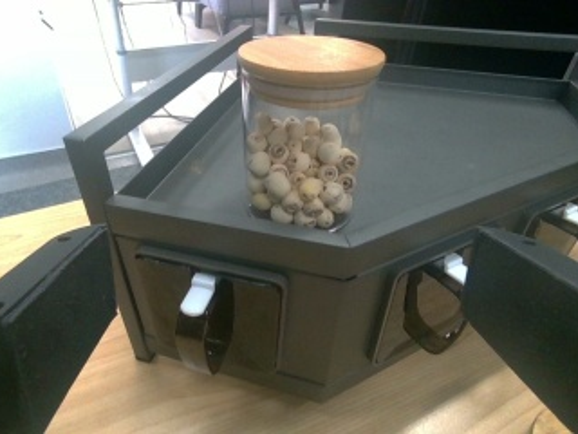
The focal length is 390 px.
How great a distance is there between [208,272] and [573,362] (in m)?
0.154

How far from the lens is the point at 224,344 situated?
221mm

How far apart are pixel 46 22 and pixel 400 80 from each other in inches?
55.66

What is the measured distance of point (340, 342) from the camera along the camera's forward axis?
21.7 cm

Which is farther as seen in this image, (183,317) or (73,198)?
(73,198)

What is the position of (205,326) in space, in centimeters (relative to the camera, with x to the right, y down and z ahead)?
(-4.1, 5.4, 18.9)

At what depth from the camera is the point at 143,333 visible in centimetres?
25.8

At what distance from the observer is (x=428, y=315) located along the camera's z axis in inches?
9.13

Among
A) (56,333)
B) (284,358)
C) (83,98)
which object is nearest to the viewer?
(56,333)

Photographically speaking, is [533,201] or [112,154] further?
[112,154]

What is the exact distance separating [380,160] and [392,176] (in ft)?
0.073

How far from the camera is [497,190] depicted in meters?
0.218

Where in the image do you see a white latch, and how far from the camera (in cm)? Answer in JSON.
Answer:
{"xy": [199, 293], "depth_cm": 19.4}

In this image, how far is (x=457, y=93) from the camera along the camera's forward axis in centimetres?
39.9

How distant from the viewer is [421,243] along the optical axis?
206 millimetres

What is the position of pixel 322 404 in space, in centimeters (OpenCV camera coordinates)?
(2.2, 12.7, 26.9)

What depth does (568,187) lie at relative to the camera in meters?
0.264

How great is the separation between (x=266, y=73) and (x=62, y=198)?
1497mm
